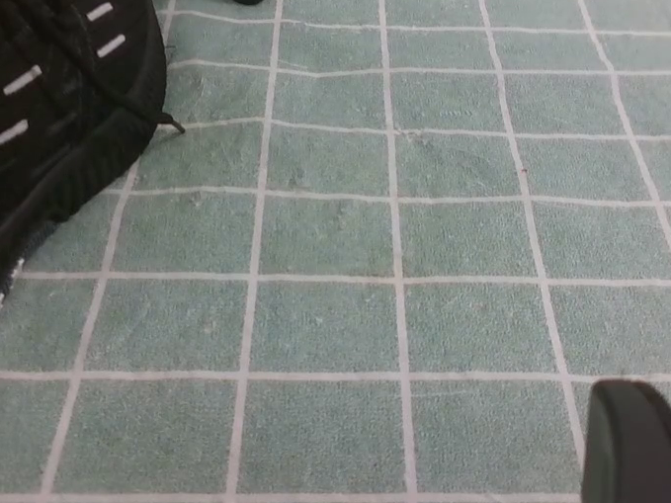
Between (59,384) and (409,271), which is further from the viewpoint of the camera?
(409,271)

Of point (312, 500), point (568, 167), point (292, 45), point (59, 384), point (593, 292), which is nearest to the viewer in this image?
point (312, 500)

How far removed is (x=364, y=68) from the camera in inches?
15.34

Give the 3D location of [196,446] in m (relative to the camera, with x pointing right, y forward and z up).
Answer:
(-0.039, 0.254, -0.055)

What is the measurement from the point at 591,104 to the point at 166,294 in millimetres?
197

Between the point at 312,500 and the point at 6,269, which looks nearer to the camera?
the point at 312,500

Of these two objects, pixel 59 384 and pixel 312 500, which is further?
pixel 59 384

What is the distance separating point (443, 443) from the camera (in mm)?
255

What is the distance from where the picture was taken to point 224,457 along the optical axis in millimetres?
252

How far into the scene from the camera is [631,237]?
31.6 centimetres

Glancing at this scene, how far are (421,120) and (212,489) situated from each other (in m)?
0.181

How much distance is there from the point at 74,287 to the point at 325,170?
0.334 ft

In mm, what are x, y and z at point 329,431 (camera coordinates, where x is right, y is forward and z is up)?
(-2, 258, -52)

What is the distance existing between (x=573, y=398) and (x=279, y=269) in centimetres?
10.5

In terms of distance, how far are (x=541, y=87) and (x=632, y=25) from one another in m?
0.075

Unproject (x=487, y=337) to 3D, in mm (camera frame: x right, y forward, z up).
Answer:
(48, 282, -27)

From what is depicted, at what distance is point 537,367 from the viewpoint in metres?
0.275

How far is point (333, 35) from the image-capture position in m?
0.409

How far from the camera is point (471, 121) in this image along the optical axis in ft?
1.196

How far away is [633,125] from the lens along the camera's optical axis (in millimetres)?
364

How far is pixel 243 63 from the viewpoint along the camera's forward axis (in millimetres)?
391

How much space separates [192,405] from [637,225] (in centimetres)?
17.1

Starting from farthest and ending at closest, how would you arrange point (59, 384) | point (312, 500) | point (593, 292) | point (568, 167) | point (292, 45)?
point (292, 45) → point (568, 167) → point (593, 292) → point (59, 384) → point (312, 500)
